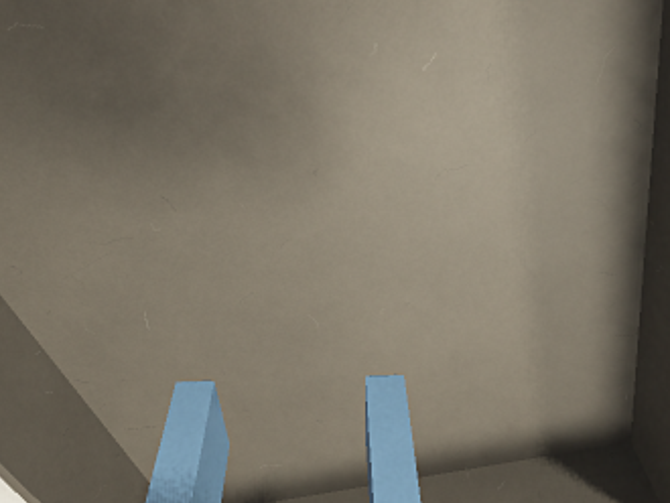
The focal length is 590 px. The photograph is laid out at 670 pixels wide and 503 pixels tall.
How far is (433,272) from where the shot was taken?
0.17 meters

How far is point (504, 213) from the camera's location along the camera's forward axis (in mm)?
159

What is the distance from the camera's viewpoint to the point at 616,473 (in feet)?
0.70

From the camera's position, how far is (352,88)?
137 millimetres

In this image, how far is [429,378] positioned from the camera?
198 millimetres

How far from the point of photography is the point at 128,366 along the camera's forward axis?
7.51 inches

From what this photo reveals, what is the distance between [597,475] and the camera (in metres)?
0.21

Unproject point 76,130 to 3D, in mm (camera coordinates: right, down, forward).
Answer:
(-61, -29, 142)

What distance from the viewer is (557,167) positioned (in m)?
0.15

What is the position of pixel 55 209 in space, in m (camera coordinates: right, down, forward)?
(-0.072, -0.011, 0.155)
